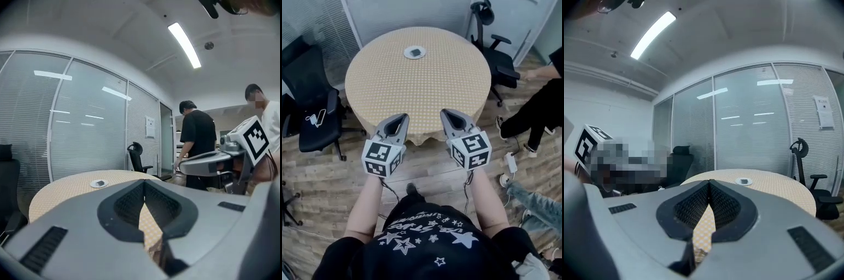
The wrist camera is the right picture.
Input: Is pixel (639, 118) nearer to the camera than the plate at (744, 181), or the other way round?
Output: the plate at (744, 181)
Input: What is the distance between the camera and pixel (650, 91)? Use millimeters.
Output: 2042 millimeters
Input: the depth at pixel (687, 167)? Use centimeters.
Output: 117.7 centimeters
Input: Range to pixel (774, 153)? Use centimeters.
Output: 85.0 centimeters
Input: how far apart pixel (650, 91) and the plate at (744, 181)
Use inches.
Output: 118.8 inches
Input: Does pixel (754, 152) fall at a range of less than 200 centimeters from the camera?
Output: yes
